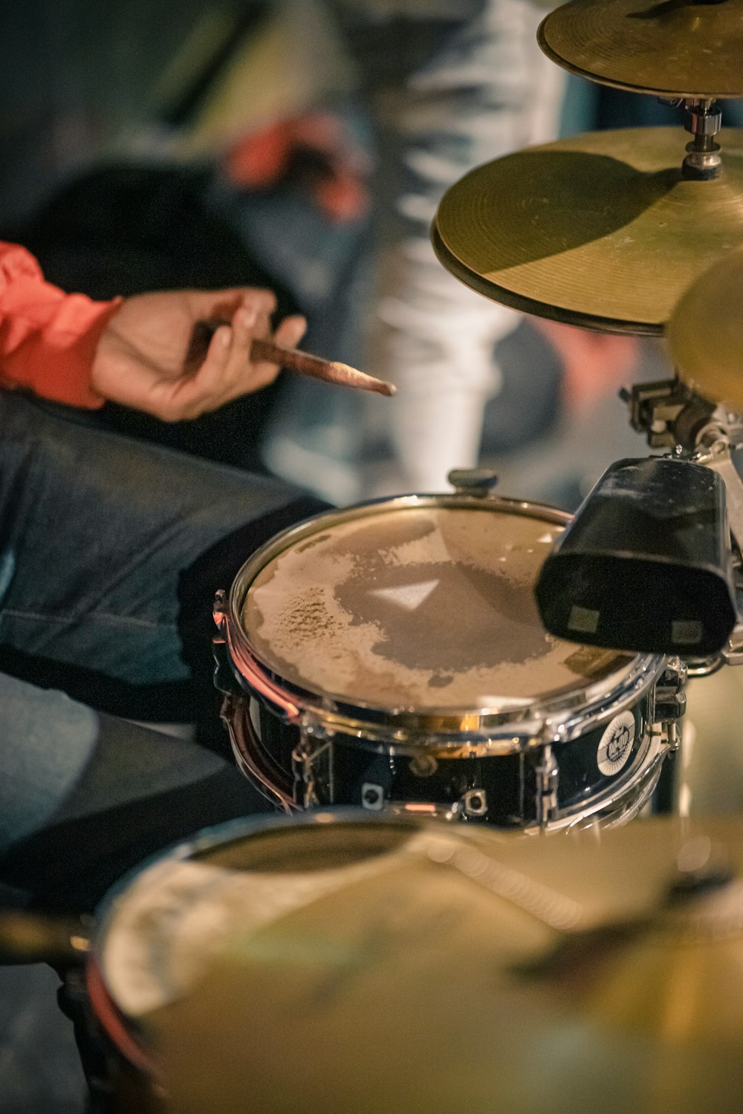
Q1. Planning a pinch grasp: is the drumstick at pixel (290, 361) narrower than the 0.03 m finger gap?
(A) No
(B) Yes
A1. B

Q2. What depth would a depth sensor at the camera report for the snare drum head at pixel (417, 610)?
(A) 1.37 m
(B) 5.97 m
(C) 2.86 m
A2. A

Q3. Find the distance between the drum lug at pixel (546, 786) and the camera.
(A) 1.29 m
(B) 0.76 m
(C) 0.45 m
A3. A

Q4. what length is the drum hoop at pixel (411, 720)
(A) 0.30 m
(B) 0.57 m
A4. A

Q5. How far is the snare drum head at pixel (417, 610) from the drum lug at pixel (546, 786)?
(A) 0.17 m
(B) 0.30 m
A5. A

